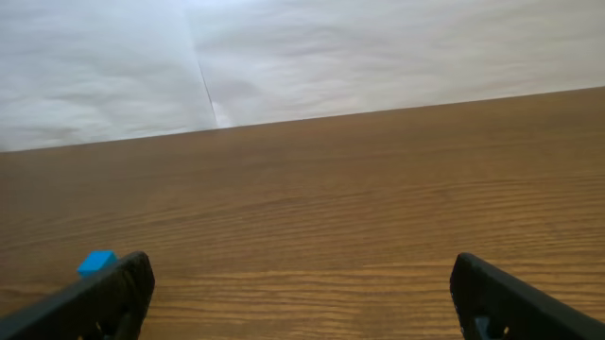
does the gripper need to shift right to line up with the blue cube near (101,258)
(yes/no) no
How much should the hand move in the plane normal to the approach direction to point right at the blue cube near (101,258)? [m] 0.221 metres to the left; 0.166 metres down
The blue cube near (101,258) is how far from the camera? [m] 0.335 metres
